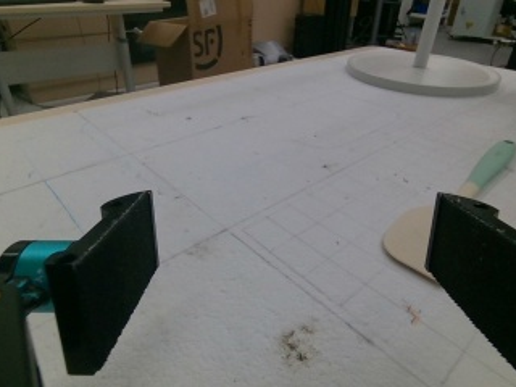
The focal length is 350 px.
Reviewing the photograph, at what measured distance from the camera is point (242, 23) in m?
1.909

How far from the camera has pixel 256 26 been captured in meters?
2.838

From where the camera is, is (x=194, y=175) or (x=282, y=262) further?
(x=194, y=175)

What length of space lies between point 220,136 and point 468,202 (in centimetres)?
24.5

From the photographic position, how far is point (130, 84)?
72.67 inches

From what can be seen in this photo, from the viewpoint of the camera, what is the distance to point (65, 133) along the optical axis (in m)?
0.311

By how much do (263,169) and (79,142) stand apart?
0.160 meters

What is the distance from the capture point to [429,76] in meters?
0.469

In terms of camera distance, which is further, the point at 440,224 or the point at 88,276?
the point at 440,224

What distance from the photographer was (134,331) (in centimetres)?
14.5

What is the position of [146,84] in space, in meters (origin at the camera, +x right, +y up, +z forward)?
(-0.824, 0.802, 2.572)

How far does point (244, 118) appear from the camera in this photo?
0.352m

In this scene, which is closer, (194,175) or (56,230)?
(56,230)

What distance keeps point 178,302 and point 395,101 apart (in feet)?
1.171

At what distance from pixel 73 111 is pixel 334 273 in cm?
31.3

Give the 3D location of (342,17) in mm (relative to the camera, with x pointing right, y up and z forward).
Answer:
(510, 1064, 2098)

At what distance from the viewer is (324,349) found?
0.141m
